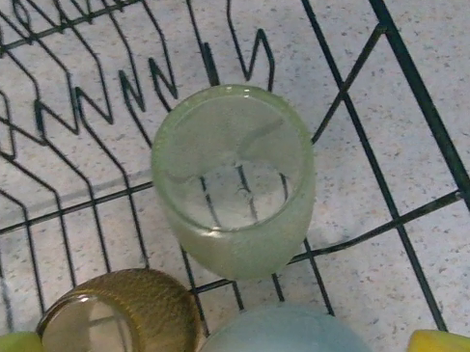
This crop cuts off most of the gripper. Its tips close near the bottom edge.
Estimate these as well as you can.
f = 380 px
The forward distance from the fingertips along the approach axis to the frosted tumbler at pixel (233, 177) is 190mm.
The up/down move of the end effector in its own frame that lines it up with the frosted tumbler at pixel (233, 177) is 28mm down.
